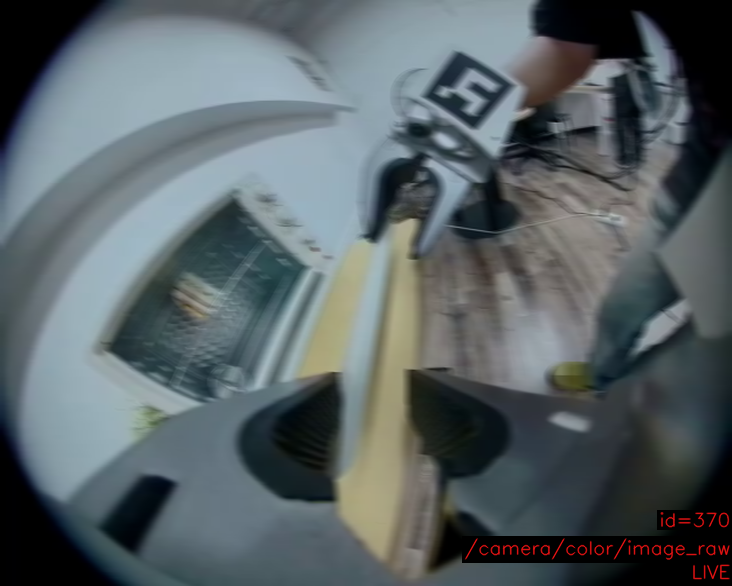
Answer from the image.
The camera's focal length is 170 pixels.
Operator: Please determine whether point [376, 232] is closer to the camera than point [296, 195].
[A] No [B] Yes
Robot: [B] Yes
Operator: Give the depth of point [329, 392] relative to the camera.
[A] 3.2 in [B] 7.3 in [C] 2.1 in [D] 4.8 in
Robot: [A] 3.2 in
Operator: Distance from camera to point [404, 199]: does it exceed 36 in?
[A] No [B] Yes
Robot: [B] Yes
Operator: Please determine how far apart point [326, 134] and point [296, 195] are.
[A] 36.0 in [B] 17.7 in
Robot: [A] 36.0 in
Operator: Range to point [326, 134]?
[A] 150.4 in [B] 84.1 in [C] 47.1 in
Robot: [C] 47.1 in
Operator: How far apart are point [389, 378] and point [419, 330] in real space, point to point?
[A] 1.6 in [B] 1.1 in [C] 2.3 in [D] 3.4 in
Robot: [C] 2.3 in
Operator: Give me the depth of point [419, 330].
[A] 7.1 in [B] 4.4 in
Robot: [A] 7.1 in
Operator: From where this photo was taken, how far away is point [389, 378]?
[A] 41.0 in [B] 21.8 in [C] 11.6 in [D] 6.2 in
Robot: [D] 6.2 in
